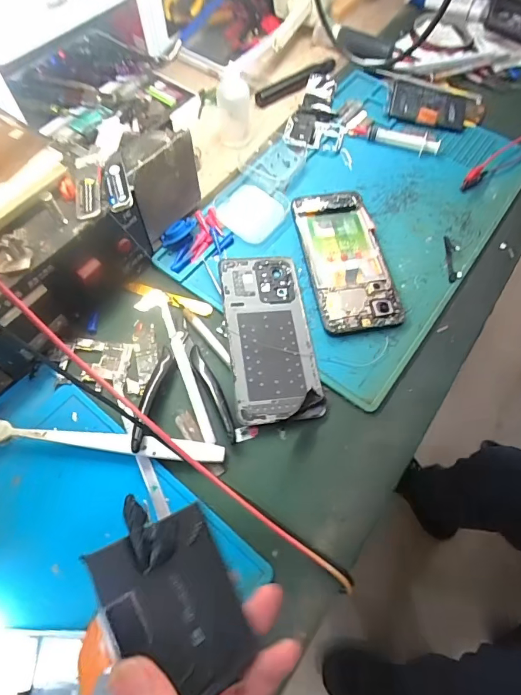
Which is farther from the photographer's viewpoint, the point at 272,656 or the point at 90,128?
the point at 90,128

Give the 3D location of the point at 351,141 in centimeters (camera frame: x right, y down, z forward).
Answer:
(10.2, -23.1, 46.9)

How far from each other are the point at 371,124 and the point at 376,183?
0.289 feet

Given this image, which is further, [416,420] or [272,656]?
[416,420]

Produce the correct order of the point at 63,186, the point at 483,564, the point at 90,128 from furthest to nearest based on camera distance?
the point at 483,564 > the point at 90,128 > the point at 63,186

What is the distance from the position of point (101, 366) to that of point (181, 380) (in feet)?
0.222

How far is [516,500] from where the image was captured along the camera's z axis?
59.3 cm

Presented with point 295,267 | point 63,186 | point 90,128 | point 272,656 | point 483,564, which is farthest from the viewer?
point 483,564

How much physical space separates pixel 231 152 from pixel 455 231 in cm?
25.7

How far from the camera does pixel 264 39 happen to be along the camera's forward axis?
0.562 metres

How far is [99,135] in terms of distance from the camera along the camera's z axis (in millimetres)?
493

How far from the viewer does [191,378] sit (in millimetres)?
347

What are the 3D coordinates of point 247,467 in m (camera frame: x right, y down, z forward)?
(-0.010, 0.092, 0.323)

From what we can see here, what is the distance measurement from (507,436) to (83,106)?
123.0cm

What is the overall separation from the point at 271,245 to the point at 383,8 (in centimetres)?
45.3

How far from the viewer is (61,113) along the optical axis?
472 millimetres

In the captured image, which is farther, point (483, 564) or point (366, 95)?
point (483, 564)

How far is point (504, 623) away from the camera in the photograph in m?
0.860

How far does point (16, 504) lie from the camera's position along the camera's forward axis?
31.2cm

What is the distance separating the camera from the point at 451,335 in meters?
0.371

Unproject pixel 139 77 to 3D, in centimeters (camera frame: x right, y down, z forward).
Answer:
(-14.9, -33.2, 51.9)

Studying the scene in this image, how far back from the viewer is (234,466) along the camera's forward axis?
32.3 centimetres

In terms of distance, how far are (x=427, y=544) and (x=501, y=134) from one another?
88.3 centimetres
